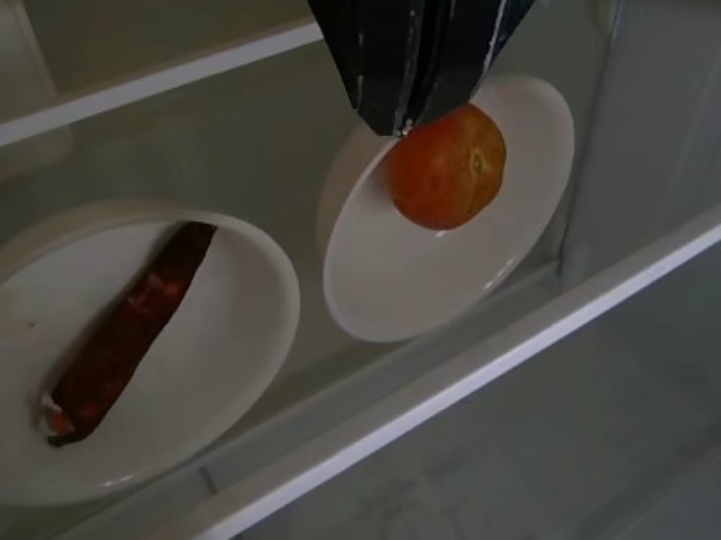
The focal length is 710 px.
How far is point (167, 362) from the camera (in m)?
0.338
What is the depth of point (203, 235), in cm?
30.2
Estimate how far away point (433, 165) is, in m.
0.304
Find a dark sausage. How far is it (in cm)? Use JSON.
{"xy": [124, 326], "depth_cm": 30.8}
